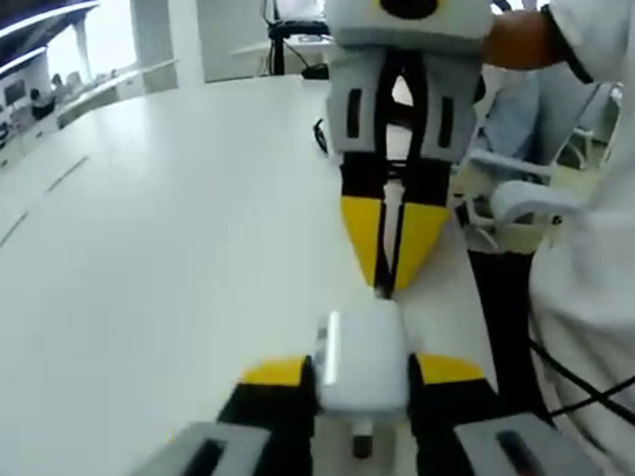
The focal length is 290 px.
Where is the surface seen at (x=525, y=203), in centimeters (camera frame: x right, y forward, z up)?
(30.8, 35.1, 4.8)

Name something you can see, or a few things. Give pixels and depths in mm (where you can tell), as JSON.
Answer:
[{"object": "adapter", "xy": [362, 358], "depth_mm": 99}, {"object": "cable", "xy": [384, 293]}, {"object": "table", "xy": [145, 250], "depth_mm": 204}]

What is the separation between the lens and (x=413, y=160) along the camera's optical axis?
13.7cm

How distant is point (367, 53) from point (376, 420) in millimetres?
167

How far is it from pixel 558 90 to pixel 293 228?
87.2cm

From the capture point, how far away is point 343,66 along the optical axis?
136 millimetres

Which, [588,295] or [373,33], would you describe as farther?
[588,295]

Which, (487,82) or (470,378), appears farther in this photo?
(487,82)

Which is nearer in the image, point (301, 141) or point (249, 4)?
point (301, 141)

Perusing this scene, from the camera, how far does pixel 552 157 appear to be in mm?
627

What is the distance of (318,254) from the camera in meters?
0.191

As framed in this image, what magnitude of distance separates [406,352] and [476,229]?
92.0 centimetres

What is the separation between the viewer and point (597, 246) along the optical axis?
0.573ft

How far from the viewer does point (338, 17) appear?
0.102m

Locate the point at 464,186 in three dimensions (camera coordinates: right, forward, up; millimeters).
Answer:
(426, 760, 147)

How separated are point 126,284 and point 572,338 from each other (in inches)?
14.54

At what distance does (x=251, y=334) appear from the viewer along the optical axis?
0.149m

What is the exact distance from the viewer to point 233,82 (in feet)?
2.261
